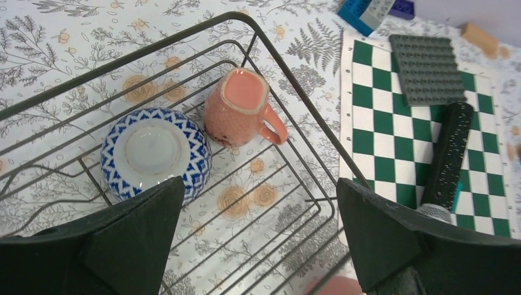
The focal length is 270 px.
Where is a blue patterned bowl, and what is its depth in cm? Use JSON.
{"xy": [156, 150], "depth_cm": 24.3}
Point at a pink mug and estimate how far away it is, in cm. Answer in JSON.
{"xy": [238, 107], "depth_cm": 23.5}
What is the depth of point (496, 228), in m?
0.426
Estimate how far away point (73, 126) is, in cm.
30.0
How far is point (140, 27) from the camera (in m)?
0.344
